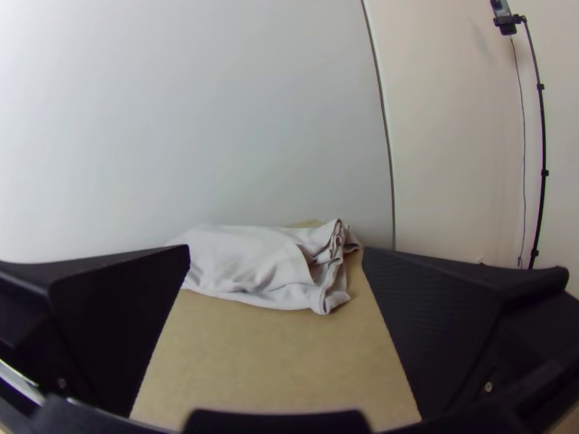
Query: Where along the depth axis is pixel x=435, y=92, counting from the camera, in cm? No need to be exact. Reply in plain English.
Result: The camera sees pixel x=435, y=92 at a depth of 70 centimeters.
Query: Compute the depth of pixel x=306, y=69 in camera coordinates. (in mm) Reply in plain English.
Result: From where the picture was taken, pixel x=306, y=69 is about 569 millimeters away.
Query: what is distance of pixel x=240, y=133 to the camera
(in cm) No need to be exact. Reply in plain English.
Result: From the lens, pixel x=240, y=133 is about 56 centimeters away.
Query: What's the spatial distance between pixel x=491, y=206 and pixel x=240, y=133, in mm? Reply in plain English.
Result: Pixel x=240, y=133 lies at a distance from pixel x=491, y=206 of about 1062 millimeters.
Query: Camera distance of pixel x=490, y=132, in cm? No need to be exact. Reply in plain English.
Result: From the viewpoint of this photo, pixel x=490, y=132 is 85 centimeters away.
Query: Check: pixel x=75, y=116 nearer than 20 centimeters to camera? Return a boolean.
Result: false
